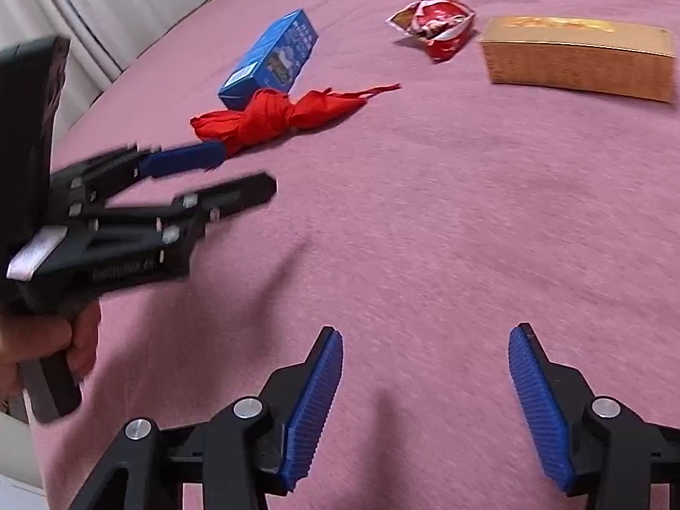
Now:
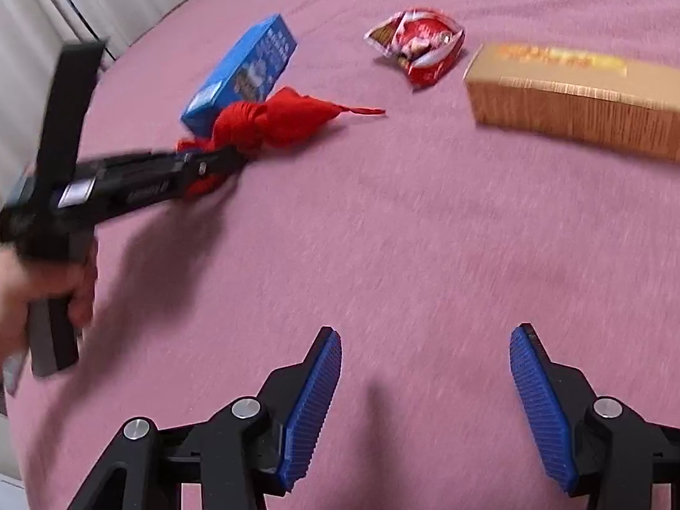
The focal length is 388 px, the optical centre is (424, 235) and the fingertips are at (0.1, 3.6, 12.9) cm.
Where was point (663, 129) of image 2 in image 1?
[646, 73]
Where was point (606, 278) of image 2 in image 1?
[608, 183]
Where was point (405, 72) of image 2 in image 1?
[425, 48]
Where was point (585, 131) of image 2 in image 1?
[583, 80]
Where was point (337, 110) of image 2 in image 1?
[357, 95]
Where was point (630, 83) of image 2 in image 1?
[616, 37]
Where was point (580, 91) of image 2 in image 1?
[575, 45]
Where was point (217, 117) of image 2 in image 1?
[251, 99]
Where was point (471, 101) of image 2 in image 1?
[486, 62]
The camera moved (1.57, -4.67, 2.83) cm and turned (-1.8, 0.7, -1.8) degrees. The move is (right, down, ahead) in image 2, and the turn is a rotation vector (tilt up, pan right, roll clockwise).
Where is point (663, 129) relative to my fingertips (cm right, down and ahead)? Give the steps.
Same point in image 1: (646, 73)
Lens distortion: too large to triangulate
Depth by eye ~ 15.8 cm
Right of the camera ~ 11.7 cm
Down from the camera ~ -5.2 cm
Offset = (right, down, depth) - fingertips = (11.7, -5.2, 15.8) - (0.1, 3.6, 12.9) = (11.6, -8.8, 2.9) cm
Between the fingers? no
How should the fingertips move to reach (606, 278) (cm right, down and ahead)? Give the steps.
Same point in image 1: (608, 183)
Lens distortion: too large to triangulate
Depth by eye ~ 15.0 cm
Right of the camera ~ 7.7 cm
Down from the camera ~ 1.8 cm
Offset = (right, down, depth) - fingertips = (7.7, 1.8, 15.0) - (0.1, 3.6, 12.9) = (7.6, -1.8, 2.1) cm
Between the fingers? no
